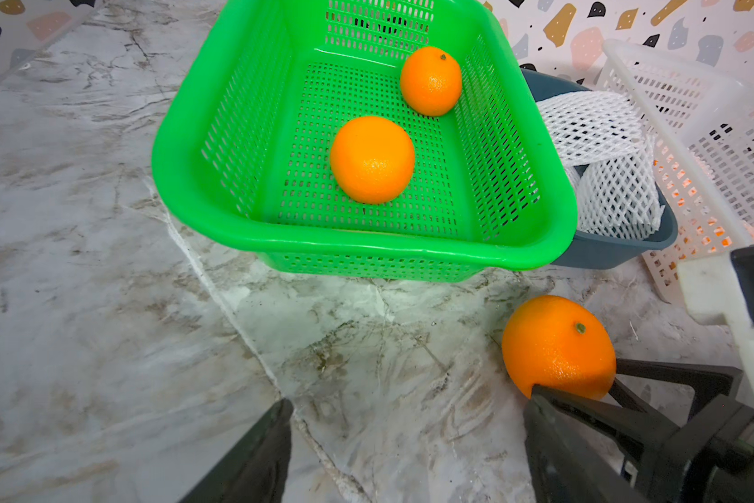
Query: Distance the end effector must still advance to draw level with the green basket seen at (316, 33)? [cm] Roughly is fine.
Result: 38 centimeters.
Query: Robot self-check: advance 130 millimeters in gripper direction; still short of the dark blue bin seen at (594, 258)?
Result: Yes.
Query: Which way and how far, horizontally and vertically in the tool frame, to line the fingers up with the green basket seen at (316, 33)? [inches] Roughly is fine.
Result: 4 inches left, 5 inches up.
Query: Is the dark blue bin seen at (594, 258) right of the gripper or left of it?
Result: Right.
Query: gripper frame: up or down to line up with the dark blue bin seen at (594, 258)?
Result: Down.
